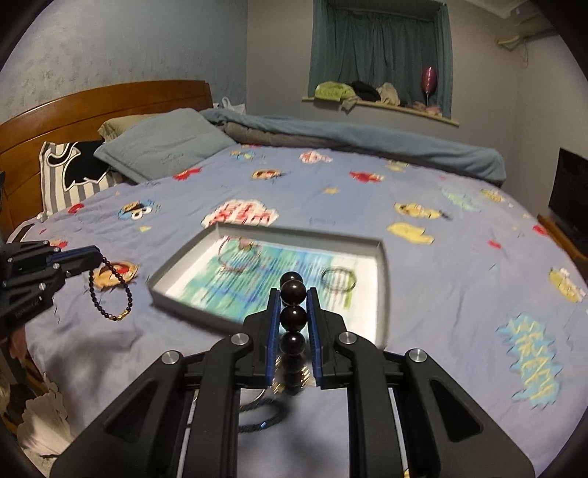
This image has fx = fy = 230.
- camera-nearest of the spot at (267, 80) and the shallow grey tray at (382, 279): The shallow grey tray at (382, 279)
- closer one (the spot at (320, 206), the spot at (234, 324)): The spot at (234, 324)
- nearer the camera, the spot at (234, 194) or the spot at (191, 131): The spot at (234, 194)
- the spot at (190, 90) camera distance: 131 centimetres
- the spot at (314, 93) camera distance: 193 centimetres
